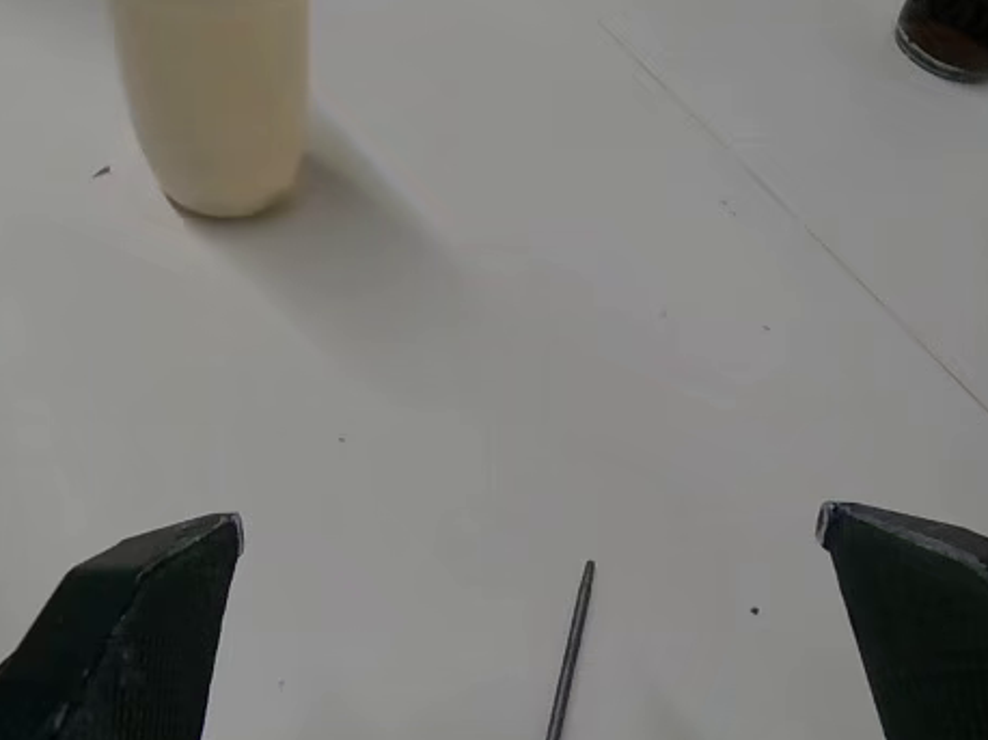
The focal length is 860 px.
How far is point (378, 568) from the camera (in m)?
0.227
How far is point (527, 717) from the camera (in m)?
0.213
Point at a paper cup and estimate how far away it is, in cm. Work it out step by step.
Position in the image: (206, 70)
Edge pixels: (124, 80), (307, 80)
Span in the image = 307 − 124 = 183 px
Actual span ≈ 5.4 cm
Depth = focal length × actual span ÷ span in the image = 860 × 5.4 ÷ 183 = 25.4 cm
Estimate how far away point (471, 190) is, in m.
0.311
